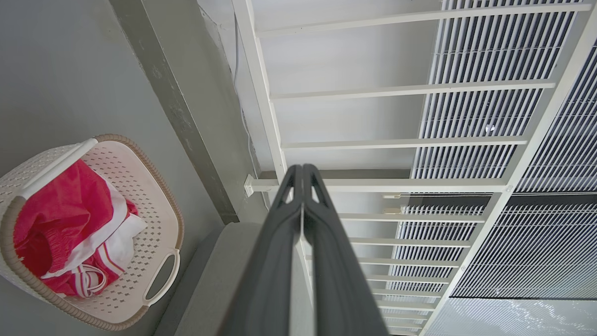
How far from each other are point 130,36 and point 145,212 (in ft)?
1.34

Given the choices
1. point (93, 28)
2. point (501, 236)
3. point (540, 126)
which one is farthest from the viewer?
point (501, 236)

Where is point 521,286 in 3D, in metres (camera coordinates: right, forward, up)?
(1.339, 1.430, -0.710)

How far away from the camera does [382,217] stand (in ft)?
3.53

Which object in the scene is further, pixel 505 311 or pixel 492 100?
pixel 505 311

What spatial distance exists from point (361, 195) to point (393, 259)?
0.44 metres

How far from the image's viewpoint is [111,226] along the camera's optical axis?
42.4 centimetres

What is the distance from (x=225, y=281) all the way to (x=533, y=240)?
1457 mm

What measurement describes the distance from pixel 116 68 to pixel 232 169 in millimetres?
488

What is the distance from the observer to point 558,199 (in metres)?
1.01

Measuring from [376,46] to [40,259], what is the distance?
3.291 ft

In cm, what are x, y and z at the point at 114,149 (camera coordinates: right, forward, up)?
(-30.6, 39.0, 3.1)

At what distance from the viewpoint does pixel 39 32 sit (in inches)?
14.14

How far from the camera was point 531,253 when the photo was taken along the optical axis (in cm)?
123.9

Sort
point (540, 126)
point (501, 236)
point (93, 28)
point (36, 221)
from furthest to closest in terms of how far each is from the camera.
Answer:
point (501, 236) → point (540, 126) → point (93, 28) → point (36, 221)

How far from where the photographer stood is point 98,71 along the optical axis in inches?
18.43

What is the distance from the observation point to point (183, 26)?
2.076ft

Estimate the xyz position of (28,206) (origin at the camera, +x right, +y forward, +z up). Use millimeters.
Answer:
(-358, 296, -51)

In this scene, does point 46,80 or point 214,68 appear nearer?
point 46,80

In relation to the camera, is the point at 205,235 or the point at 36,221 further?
the point at 205,235

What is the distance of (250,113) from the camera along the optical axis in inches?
40.84

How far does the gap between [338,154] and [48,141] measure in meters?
1.00

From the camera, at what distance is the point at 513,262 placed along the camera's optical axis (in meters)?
1.30
